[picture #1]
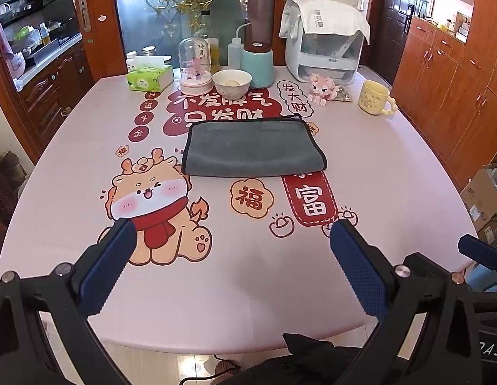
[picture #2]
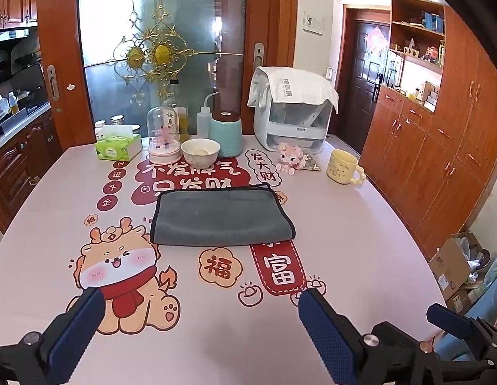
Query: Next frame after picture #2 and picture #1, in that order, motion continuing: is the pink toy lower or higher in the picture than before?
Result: higher
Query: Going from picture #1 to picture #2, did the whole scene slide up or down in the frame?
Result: down
